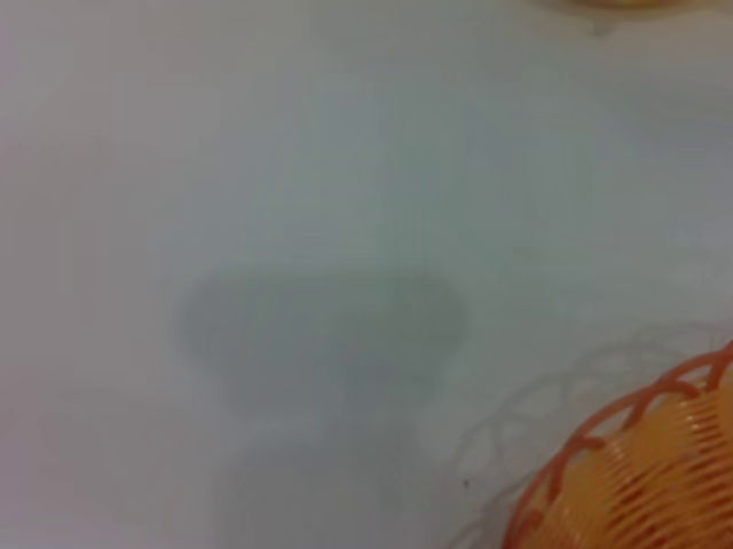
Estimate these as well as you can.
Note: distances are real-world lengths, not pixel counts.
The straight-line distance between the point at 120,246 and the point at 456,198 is 15.5 cm.
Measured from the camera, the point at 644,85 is 34.5 cm away.
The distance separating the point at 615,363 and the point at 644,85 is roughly 15.0 cm.
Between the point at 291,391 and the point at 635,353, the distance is 13.8 cm.
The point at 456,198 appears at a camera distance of 32.1 cm.
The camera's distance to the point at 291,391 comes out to 28.1 cm.
